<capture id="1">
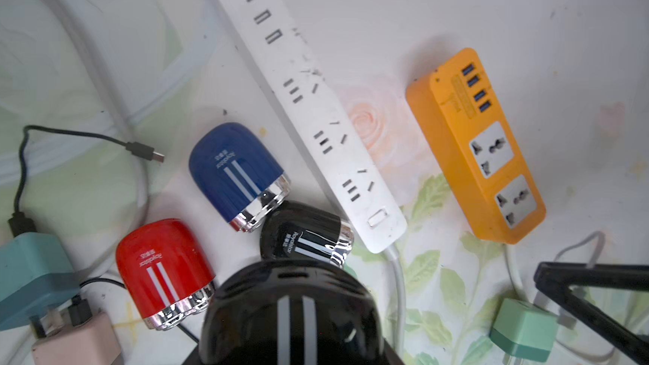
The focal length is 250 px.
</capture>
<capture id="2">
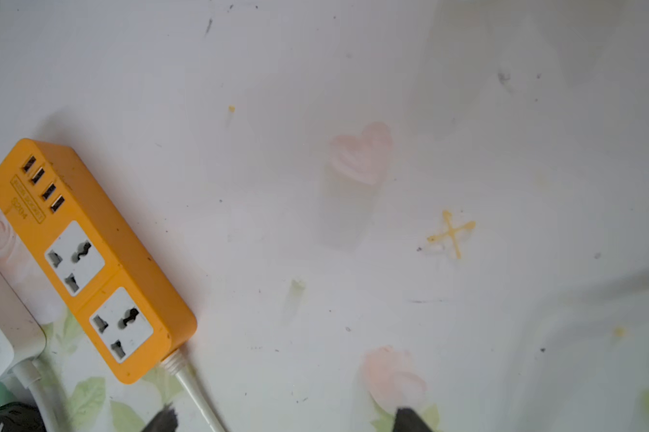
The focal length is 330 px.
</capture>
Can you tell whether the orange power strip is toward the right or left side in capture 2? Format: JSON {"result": "left"}
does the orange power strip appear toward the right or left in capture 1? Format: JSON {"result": "right"}
